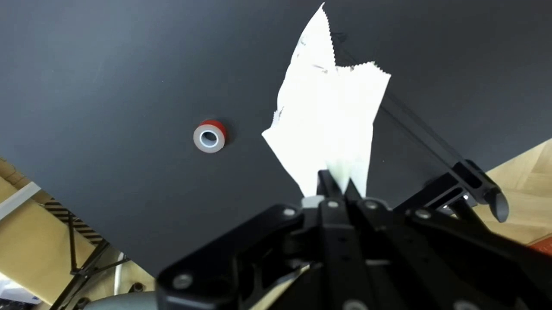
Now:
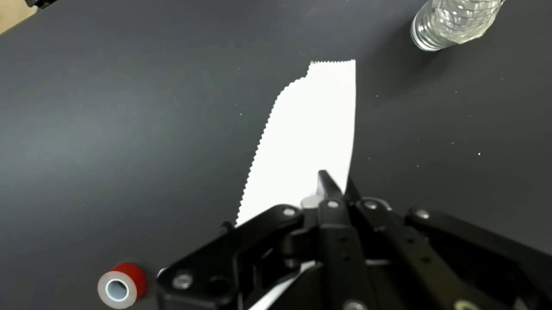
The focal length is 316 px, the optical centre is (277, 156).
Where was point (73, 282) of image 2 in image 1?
[171, 145]
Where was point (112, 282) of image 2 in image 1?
[204, 133]
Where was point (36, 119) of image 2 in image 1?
[99, 15]
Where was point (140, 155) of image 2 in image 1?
[196, 26]
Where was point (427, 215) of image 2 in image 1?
on the gripper
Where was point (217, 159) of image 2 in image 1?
[261, 14]
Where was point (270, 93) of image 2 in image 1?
out of view
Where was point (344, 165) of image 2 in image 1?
moved
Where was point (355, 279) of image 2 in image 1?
on the gripper
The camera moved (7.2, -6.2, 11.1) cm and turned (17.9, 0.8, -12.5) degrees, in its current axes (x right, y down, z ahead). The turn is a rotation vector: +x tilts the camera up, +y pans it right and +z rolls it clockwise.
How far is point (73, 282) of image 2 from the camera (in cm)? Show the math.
Match in image 1: (171, 145)
Lens distortion: small
Corrected for the turn = (171, 145) rotated by (-17.9, -0.8, 12.5) degrees = (157, 221)
Parallax in x = 157 − 73 = 84 px
Pixels from centre = 157 − 277 = -120 px
Depth = (focal length × move right − pixels from centre × move ahead) / parallax = (316 × 7.2 − (-120) × 11.1) / 84 = (2275.2 − (-1332)) / 84 = 3607.2 / 84 = 42.9 cm
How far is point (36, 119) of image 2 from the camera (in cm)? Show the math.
Match in image 1: (99, 15)
Lens distortion: small
Corrected for the turn = (99, 15) rotated by (-17.9, -0.8, 12.5) degrees = (132, 89)
Parallax in x = 132 − 36 = 96 px
Pixels from centre = 132 − 277 = -145 px
Depth = (focal length × move right − pixels from centre × move ahead) / parallax = (316 × 7.2 − (-145) × 11.1) / 96 = (2275.2 − (-1609.5)) / 96 = 3884.7 / 96 = 40.5 cm
